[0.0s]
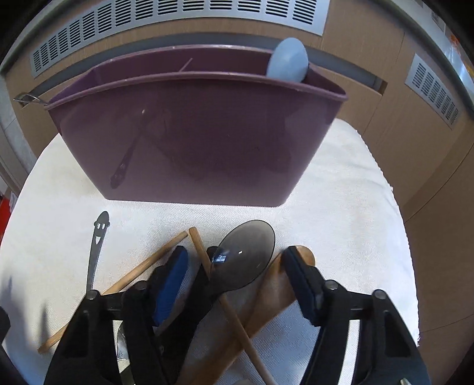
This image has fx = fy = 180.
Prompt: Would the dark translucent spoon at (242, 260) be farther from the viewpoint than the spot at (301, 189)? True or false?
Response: False.

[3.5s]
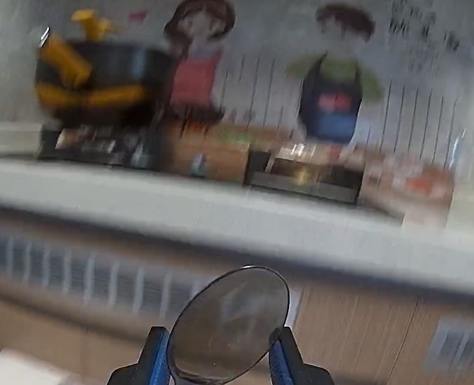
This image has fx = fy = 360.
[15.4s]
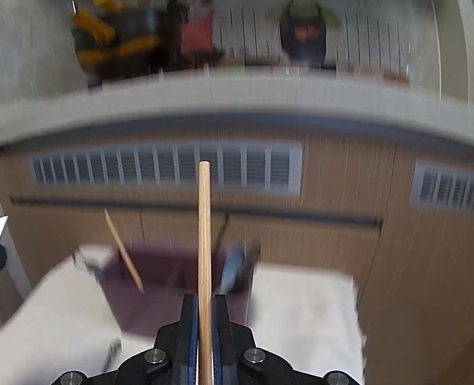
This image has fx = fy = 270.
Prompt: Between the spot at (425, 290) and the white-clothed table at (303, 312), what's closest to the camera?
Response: The white-clothed table at (303, 312).

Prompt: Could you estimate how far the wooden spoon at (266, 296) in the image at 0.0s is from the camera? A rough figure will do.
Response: 0.10 m.

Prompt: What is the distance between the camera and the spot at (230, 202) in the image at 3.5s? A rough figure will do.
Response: 0.39 m.

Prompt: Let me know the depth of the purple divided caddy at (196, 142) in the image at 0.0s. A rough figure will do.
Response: 0.09 m.

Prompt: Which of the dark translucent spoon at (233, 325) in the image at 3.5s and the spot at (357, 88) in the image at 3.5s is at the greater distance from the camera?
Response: The spot at (357, 88) in the image at 3.5s.

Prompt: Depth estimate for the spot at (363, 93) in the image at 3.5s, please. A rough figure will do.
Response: 0.91 m.

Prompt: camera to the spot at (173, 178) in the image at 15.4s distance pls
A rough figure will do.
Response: 0.45 m.

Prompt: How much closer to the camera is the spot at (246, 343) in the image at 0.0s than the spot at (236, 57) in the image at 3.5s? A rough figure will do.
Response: 0.86 m.

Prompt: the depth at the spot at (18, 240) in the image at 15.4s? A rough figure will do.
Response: 0.60 m.

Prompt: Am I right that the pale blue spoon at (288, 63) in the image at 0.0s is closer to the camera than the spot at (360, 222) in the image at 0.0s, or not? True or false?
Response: True.

